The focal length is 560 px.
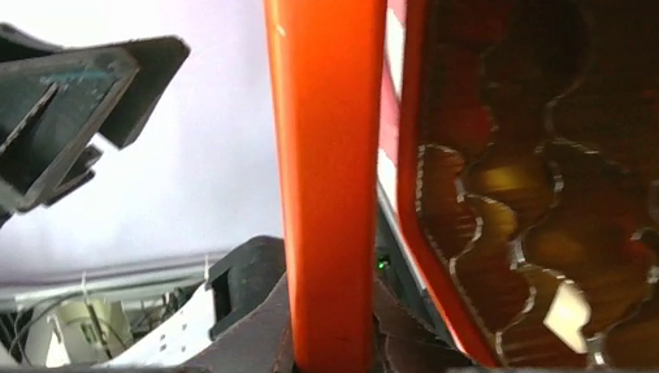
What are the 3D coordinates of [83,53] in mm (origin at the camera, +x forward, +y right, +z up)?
(248, -107, 58)

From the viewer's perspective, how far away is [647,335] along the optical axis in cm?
14.8

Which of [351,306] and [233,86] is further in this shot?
[233,86]

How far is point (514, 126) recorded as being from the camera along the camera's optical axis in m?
0.210

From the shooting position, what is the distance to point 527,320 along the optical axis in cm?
19.6

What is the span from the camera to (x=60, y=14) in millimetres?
593

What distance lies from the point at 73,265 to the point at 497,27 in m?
0.748

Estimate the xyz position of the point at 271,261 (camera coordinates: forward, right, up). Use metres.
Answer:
(0.439, -0.045, -0.059)

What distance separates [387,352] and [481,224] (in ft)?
0.524

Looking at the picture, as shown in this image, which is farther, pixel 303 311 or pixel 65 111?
pixel 65 111

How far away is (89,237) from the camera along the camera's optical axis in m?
0.777

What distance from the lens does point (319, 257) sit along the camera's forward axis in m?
0.068

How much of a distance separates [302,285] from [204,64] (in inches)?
24.68

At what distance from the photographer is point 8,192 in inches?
9.89

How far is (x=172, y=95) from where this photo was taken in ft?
2.216

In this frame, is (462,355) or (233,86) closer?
(462,355)

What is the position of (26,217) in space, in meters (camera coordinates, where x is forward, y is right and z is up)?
(0.735, -0.395, -0.041)

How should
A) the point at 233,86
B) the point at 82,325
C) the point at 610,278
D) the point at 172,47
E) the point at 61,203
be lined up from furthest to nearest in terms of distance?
the point at 82,325, the point at 61,203, the point at 233,86, the point at 172,47, the point at 610,278

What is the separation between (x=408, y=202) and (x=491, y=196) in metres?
0.056

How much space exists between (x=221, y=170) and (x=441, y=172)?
53.6 cm

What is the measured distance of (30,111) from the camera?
0.250m

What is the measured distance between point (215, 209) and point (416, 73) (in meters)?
0.590

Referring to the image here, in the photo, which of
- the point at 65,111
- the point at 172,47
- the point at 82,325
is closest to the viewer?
the point at 65,111
